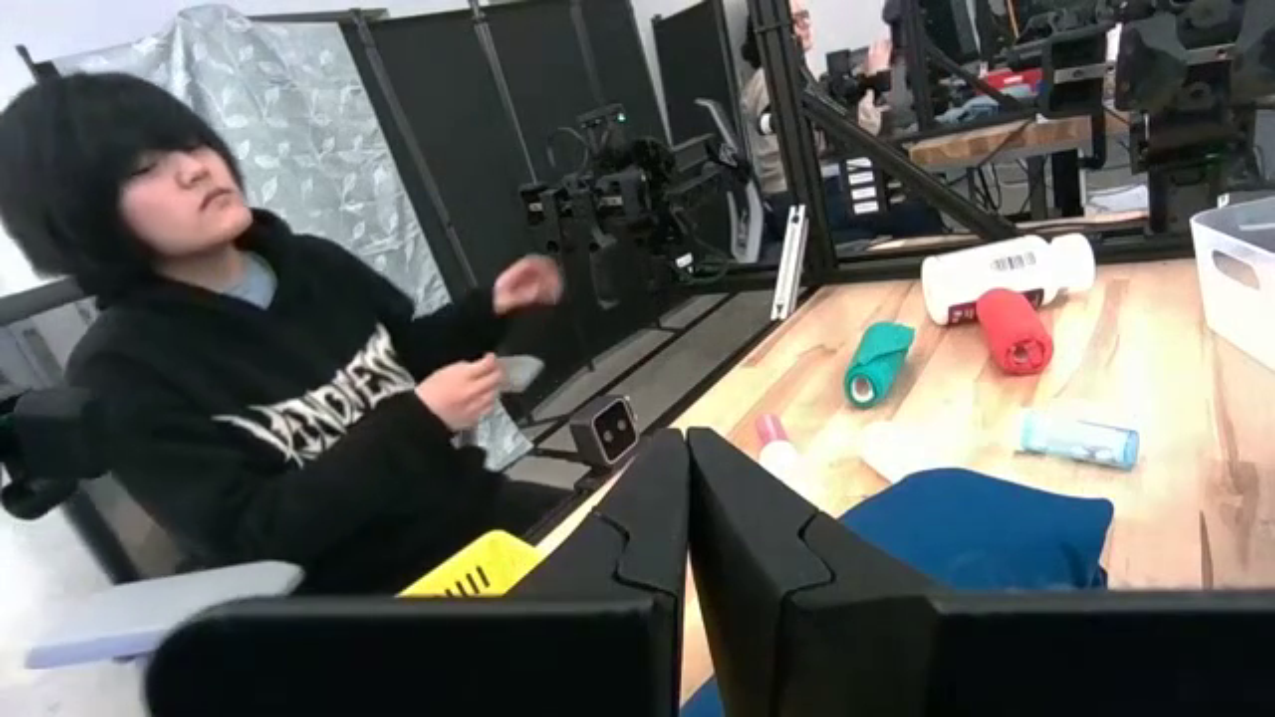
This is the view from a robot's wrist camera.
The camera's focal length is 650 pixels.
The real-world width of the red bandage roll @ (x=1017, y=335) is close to 0.044 metres.
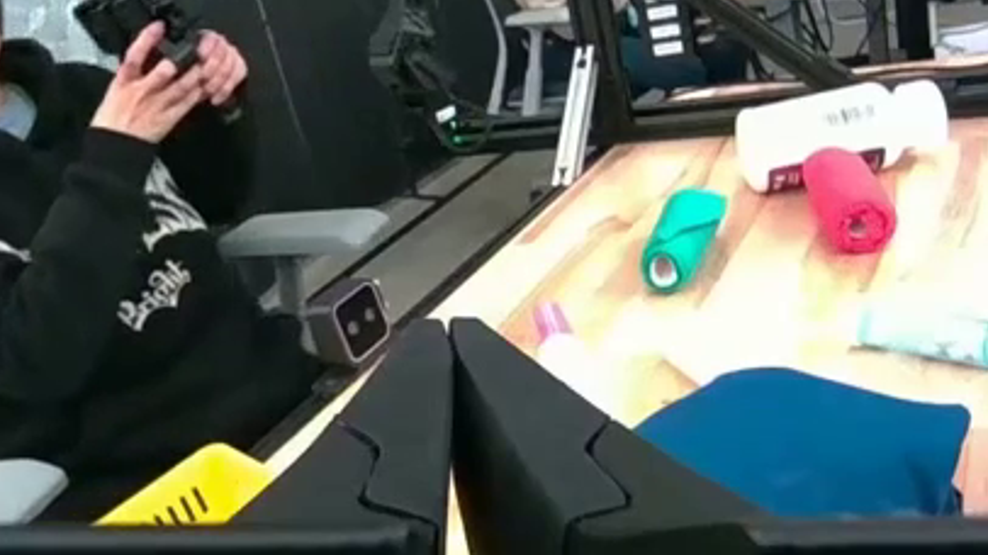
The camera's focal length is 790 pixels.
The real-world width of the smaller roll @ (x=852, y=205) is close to 0.044 metres.
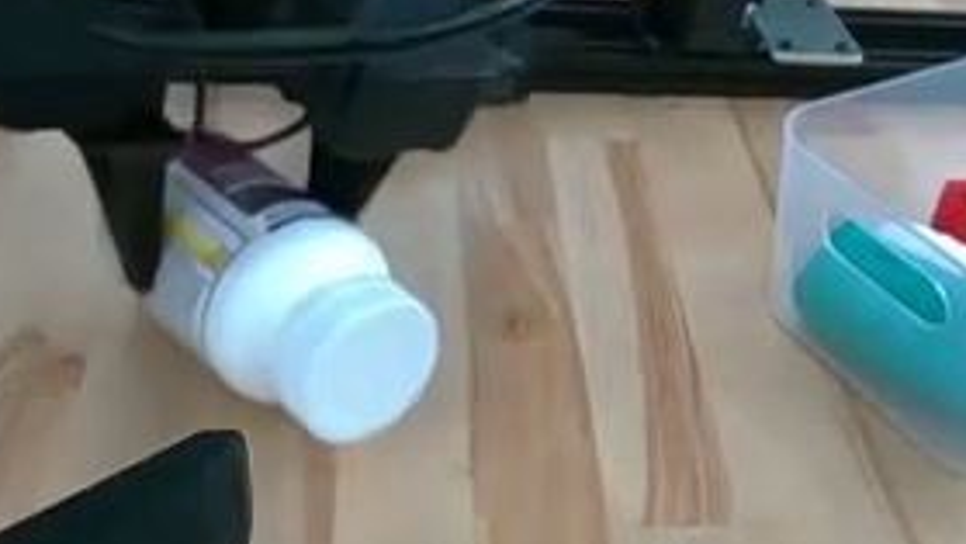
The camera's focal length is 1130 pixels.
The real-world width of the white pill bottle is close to 0.061 metres.
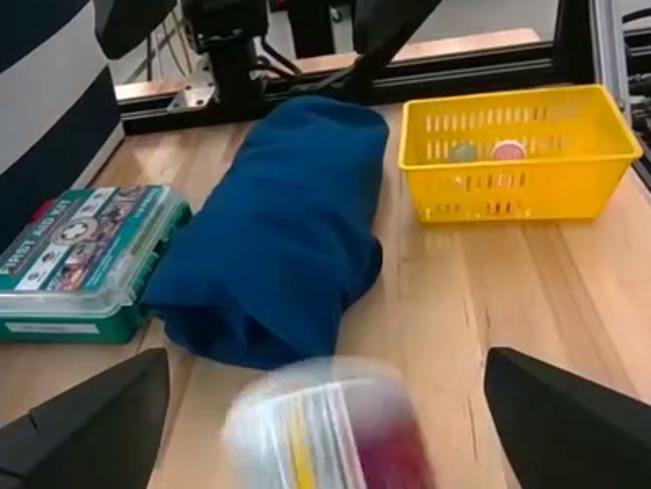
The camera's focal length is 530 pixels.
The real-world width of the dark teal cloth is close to 0.122 metres.
